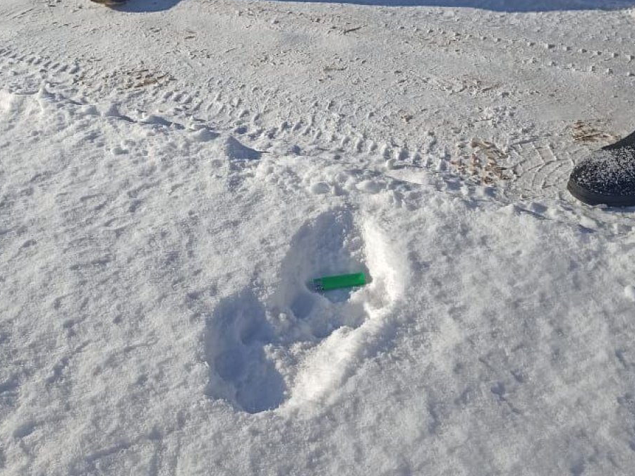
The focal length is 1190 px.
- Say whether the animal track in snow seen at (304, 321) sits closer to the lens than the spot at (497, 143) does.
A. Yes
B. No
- A
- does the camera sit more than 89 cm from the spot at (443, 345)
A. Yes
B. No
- A
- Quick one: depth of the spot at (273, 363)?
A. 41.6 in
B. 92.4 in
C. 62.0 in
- C
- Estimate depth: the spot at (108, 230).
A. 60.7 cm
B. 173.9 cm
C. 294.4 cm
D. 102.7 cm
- B
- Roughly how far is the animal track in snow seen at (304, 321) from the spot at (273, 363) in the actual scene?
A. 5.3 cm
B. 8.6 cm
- B
